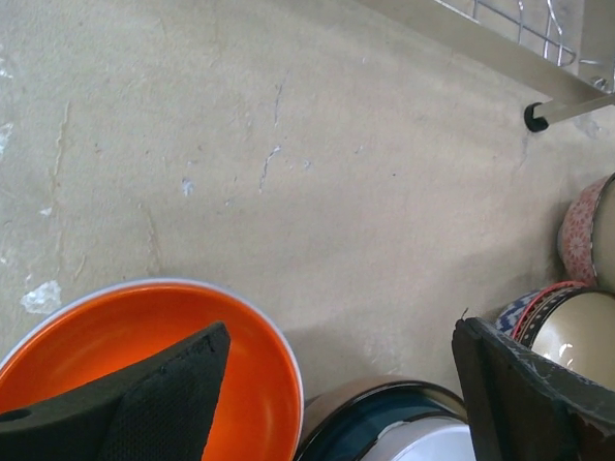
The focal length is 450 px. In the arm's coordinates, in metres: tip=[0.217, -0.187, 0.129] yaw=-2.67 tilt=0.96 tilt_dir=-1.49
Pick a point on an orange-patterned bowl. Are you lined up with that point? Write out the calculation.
Orange-patterned bowl: pixel (120, 325)
Where the gripper would land if lowered straight down: (257, 301)
Offset right in the picture ≈ -0.068 m
Offset up in the picture ≈ -0.003 m
Picture right, in the arm's axes = (cos(yaw), sin(yaw)) = (cos(-2.67), sin(-2.67)) = (-0.891, -0.454)
Picture up, in the arm's axes = (-sin(yaw), cos(yaw)) = (0.454, -0.891)
Move = offset right × picture right + offset up × picture up = -0.068 × (-0.891, -0.454) + (-0.003) × (0.454, -0.891) = (0.059, 0.034) m
Target = tip + move = (0.217, -0.187) + (0.059, 0.034) = (0.276, -0.153) m
Length of the move = √(0.059² + 0.034²) = 0.068 m
Lined up (within 0.02 m)? 0.068 ≥ 0.02, so no
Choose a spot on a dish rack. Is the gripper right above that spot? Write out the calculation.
Dish rack: pixel (473, 23)
Where the gripper would land if lowered straight down: (257, 301)
Offset right in the picture ≈ 0.092 m
Offset up in the picture ≈ 0.148 m
Picture right, in the arm's axes = (cos(yaw), sin(yaw)) = (cos(-2.67), sin(-2.67)) = (-0.891, -0.454)
Picture up, in the arm's axes = (-sin(yaw), cos(yaw)) = (0.454, -0.891)
Move = offset right × picture right + offset up × picture up = 0.092 × (-0.891, -0.454) + 0.148 × (0.454, -0.891) = (-0.015, -0.174) m
Target = tip + move = (0.217, -0.187) + (-0.015, -0.174) = (0.202, -0.361) m
Length of the move = √((-0.015)² + (-0.174)²) = 0.175 m
Lined up (within 0.02 m)? 0.175 ≥ 0.02, so no
